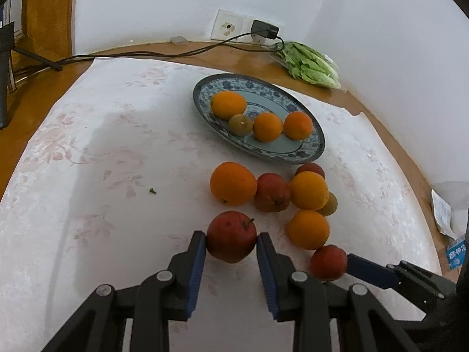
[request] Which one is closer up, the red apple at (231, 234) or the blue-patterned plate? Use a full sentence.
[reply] Of the red apple at (231, 234) and the blue-patterned plate, the camera is closer to the red apple.
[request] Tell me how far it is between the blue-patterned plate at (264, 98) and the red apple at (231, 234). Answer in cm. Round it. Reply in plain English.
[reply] Straight-line distance, the blue-patterned plate at (264, 98) to the red apple at (231, 234): 24 centimetres.
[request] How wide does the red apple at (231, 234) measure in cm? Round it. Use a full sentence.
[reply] The span of the red apple at (231, 234) from edge to edge is 3 centimetres.
